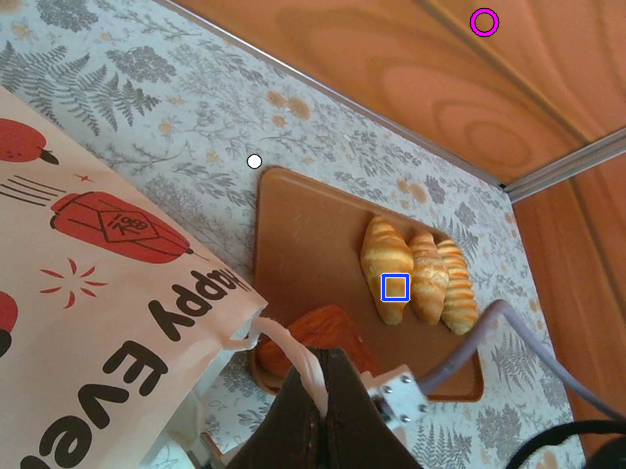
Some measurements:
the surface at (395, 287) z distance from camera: 48.9 centimetres
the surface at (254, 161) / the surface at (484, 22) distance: 41.9 centimetres
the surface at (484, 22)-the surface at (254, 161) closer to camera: the surface at (254, 161)
